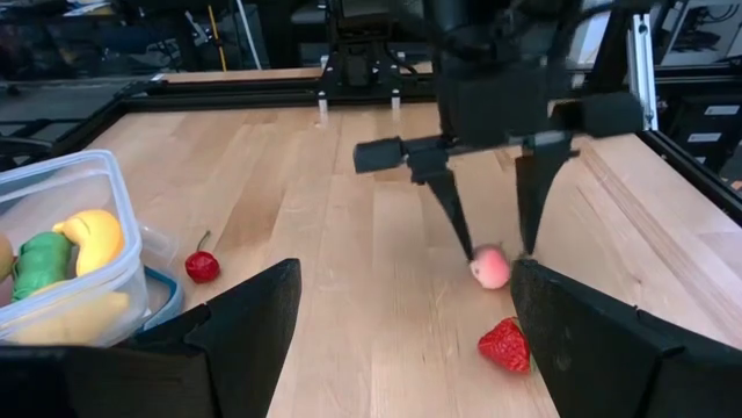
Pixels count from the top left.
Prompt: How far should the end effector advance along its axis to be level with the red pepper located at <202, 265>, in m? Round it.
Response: About 0.17 m

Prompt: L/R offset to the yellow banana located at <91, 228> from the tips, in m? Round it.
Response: Left: 0.23 m

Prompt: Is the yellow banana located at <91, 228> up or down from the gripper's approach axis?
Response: Down

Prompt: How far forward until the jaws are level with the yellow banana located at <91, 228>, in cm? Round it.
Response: About 17 cm

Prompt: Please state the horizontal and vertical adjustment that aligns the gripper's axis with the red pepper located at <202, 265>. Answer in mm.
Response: Left: 147 mm / down: 85 mm

